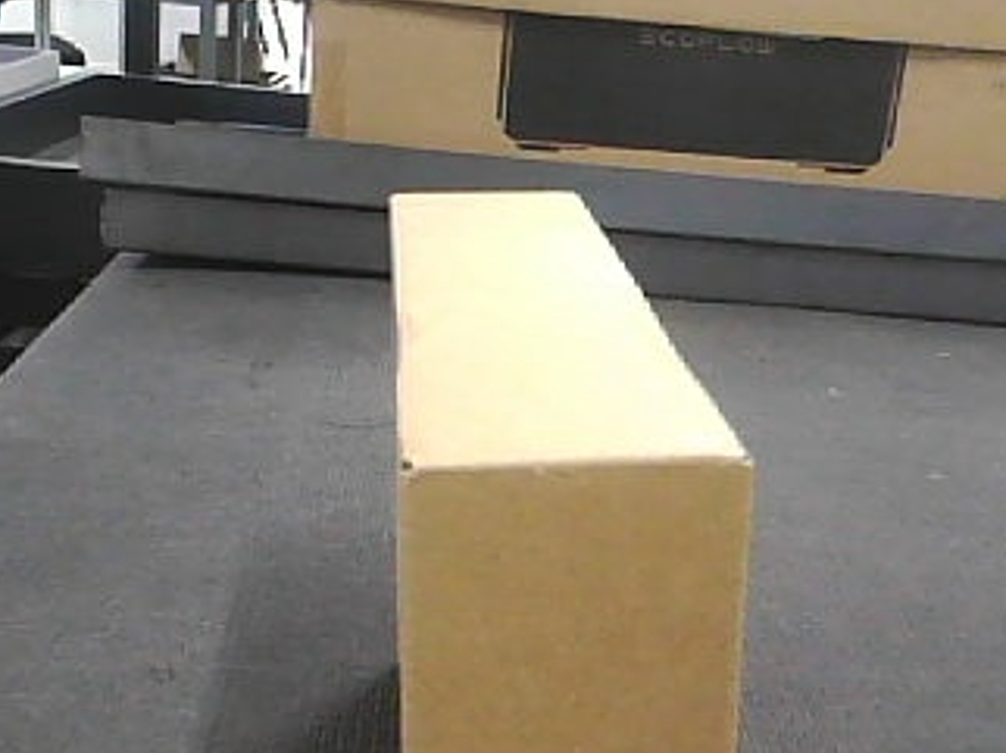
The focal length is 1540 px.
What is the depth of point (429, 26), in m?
0.924
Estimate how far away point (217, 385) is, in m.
0.743
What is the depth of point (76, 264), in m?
1.369
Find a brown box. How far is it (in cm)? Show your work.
Pixel: (576, 482)
Edges: (400, 524), (750, 518)
Apparent size = √((750 - 400)² + (524 - 518)²) = 350 px
Physical size ≈ 5.5 cm
Distance from the camera = focal length · physical size / apparent size = 1540 · 5.5 / 350 = 24.2 cm
